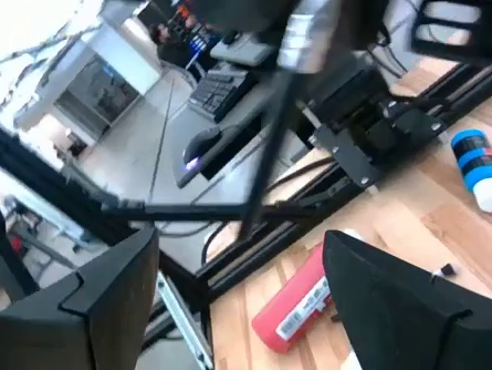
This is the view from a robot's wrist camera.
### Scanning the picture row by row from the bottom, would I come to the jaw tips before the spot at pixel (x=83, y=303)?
No.

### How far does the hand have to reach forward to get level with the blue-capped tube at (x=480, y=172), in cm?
24.0 cm.

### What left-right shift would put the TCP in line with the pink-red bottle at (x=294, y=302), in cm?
Right 8.6 cm.

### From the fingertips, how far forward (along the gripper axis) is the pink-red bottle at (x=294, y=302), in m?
0.233 m.

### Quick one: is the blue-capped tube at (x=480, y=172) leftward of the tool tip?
No.

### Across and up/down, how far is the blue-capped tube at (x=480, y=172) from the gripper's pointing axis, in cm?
Right 26.0 cm, down 5.9 cm.

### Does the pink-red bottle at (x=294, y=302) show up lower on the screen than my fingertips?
Yes.

